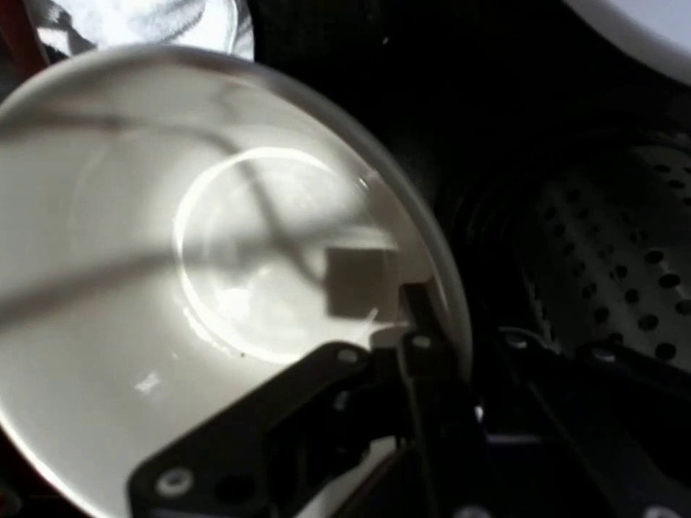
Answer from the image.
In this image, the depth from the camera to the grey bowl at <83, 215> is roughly 17.4 centimetres.
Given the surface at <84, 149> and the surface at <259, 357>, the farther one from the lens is the surface at <259, 357>.
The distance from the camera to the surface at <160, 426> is 19.8 centimetres.
